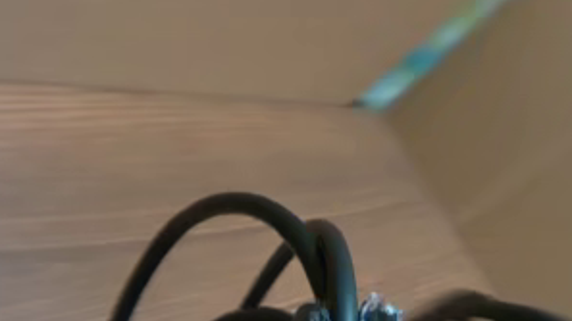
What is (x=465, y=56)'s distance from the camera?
885mm

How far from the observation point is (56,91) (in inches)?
23.09

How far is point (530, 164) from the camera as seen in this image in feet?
2.70

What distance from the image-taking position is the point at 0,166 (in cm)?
50.4

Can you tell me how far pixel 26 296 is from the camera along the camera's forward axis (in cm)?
45.5

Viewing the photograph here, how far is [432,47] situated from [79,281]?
0.60 m

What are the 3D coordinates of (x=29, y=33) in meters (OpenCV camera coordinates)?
(-0.204, -0.103, 0.521)

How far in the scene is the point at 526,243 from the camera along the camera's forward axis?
83.1 centimetres

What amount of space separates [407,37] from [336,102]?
0.472 ft

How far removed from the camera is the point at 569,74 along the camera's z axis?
0.78 m

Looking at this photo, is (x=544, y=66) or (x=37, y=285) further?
(x=544, y=66)

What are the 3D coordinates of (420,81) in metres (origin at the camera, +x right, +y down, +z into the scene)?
(0.208, -0.121, 0.937)

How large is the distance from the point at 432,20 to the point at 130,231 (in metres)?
0.49

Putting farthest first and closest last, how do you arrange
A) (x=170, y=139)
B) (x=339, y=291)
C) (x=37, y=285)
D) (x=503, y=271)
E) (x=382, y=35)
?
(x=503, y=271), (x=382, y=35), (x=170, y=139), (x=37, y=285), (x=339, y=291)

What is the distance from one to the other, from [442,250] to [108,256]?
480 mm

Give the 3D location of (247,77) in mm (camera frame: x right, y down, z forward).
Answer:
(-42, -97, 729)

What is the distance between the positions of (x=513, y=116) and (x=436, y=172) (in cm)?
14.6

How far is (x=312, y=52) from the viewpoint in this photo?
2.456ft

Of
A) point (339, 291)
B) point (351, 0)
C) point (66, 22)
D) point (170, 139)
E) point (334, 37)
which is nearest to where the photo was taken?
point (339, 291)

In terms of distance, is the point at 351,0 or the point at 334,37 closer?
the point at 351,0

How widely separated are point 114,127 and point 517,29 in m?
0.55

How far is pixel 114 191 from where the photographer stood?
0.56 meters
